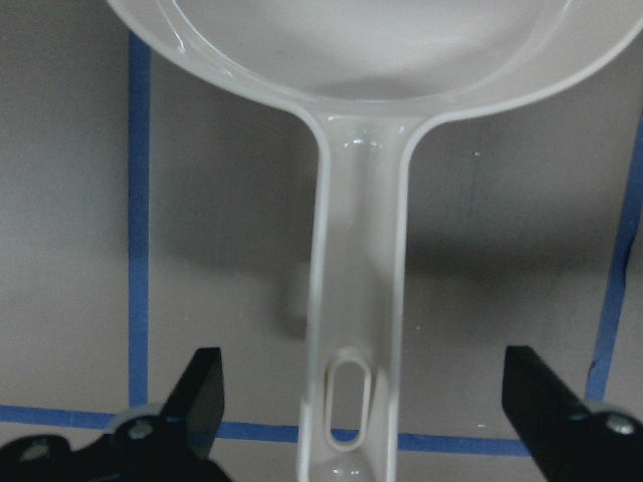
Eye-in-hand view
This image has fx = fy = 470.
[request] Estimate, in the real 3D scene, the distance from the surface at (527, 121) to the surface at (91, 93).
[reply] 20.3 centimeters
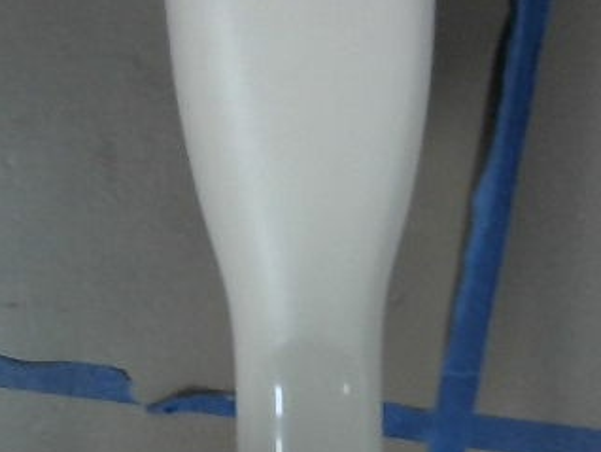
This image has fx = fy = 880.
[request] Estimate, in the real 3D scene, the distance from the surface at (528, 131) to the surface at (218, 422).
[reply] 10.5 centimeters
